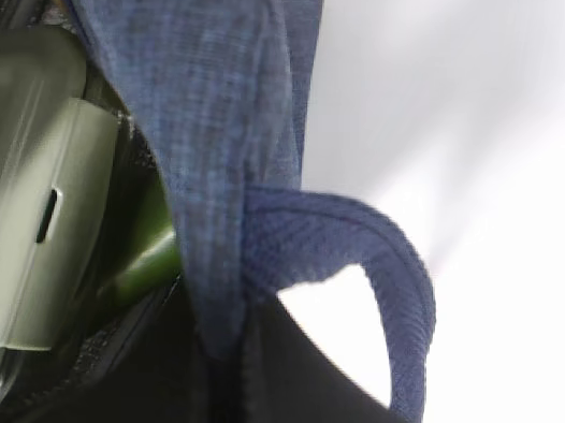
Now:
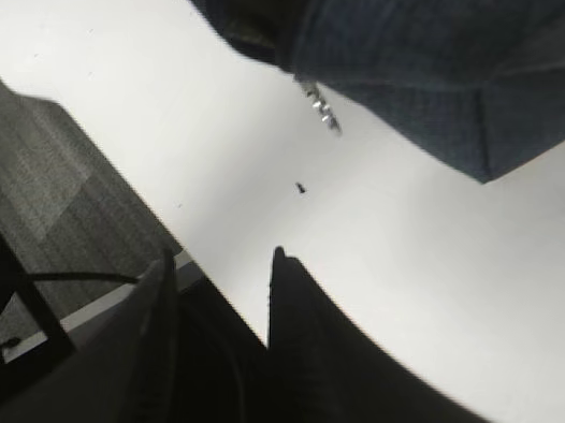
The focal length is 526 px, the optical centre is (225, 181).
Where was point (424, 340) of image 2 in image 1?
out of view
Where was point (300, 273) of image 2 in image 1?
on the gripper
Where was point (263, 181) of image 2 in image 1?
out of view
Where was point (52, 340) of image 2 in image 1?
out of view
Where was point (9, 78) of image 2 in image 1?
out of view
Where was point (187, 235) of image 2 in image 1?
out of view
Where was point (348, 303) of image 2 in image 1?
out of view
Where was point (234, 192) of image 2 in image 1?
out of view
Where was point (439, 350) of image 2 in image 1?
out of view
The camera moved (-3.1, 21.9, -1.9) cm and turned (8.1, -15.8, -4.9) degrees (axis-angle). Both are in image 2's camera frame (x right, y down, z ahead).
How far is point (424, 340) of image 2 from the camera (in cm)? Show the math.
Match in image 1: out of view, so can't triangulate
Depth by eye ≈ 25.1 cm
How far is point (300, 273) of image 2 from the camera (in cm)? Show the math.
Match in image 1: it moves with the camera, so can't triangulate
Depth by eye ≈ 10.7 cm
